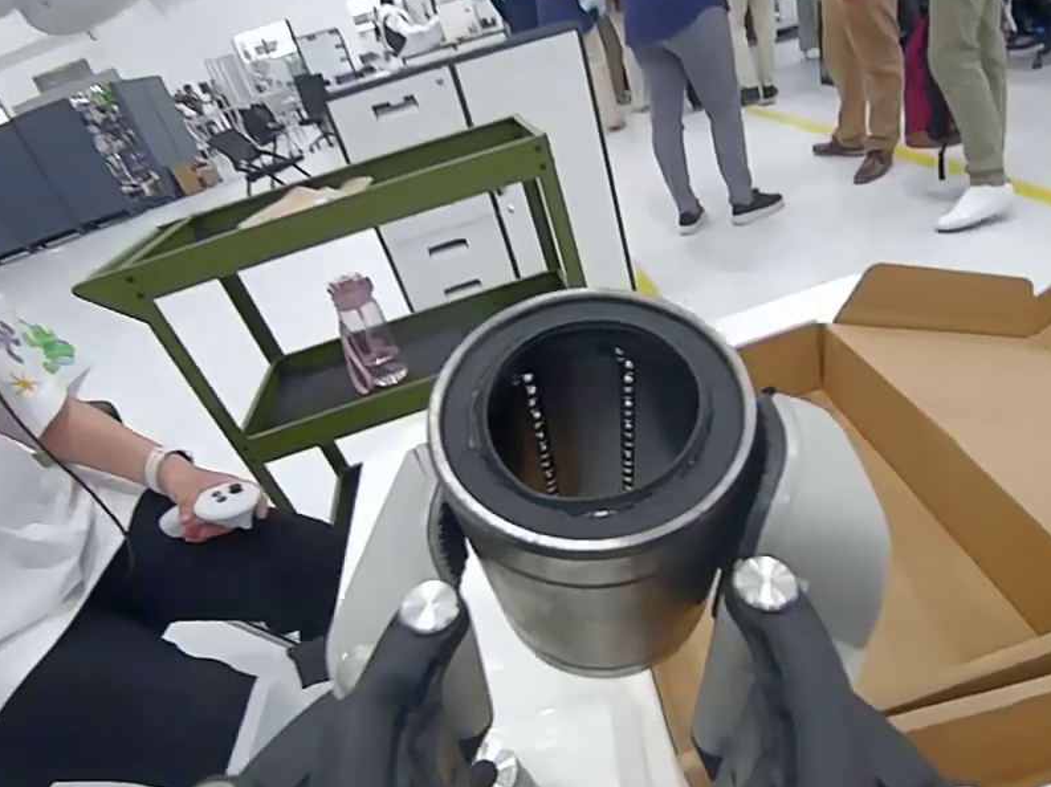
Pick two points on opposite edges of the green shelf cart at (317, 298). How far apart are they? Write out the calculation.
Real size: about 69.6 cm
Edges: (204, 407), (505, 119)
Size in the image = sqrt((505 - 204)^2 + (407 - 119)^2) = 417 px
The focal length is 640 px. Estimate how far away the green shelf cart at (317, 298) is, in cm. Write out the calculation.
Distance from the camera = focal length * real size / size in the image = 640 * 69.6 / 417 = 106.8 cm
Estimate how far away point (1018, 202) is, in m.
2.027
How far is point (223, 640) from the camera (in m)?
1.303
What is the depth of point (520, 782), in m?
0.306
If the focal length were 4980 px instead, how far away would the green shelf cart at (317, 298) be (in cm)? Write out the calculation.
Distance from the camera = focal length * real size / size in the image = 4980 * 69.6 / 417 = 831.2 cm
